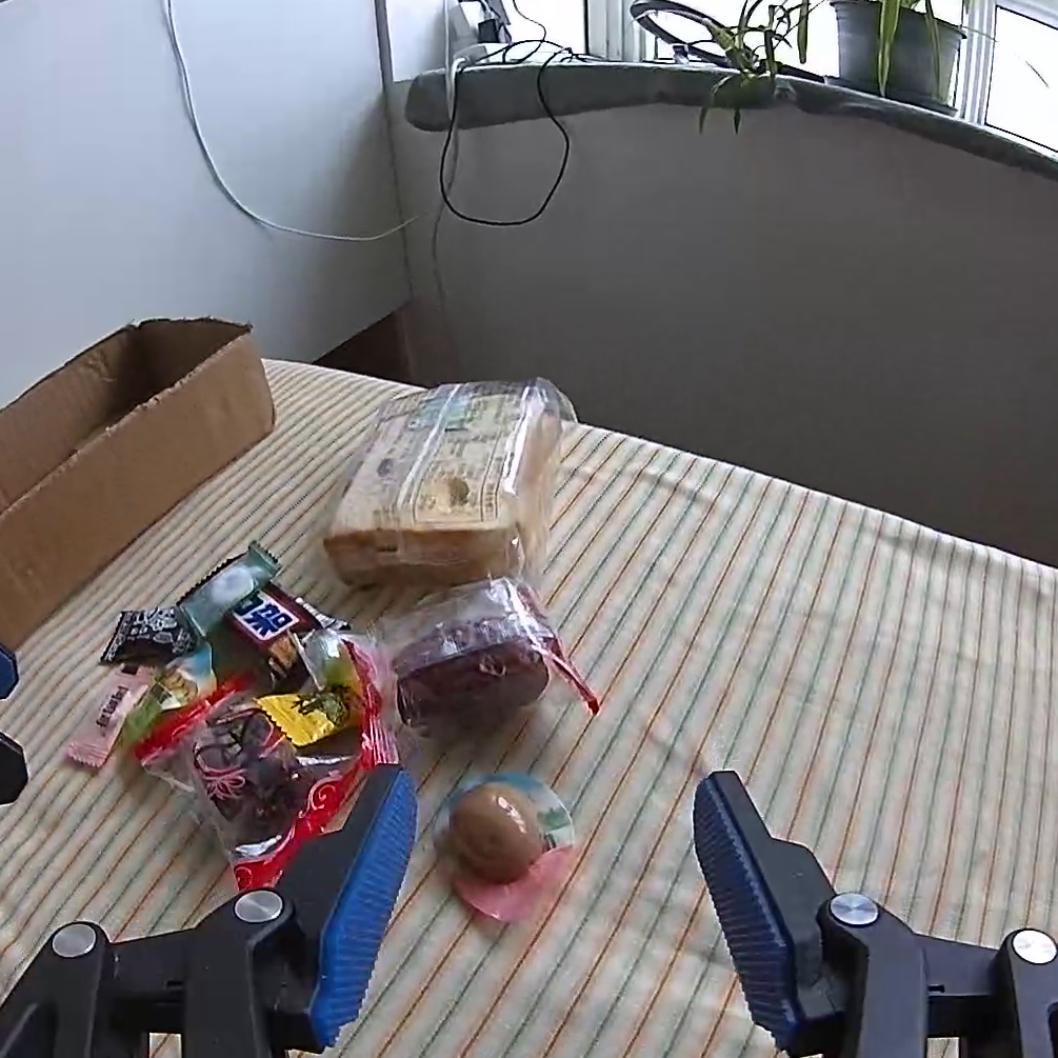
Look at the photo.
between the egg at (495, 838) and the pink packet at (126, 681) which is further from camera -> pink packet
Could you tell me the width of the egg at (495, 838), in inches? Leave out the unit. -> 1.1
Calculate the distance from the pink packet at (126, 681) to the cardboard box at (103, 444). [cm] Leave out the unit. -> 11.3
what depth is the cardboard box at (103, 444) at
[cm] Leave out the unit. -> 24.2
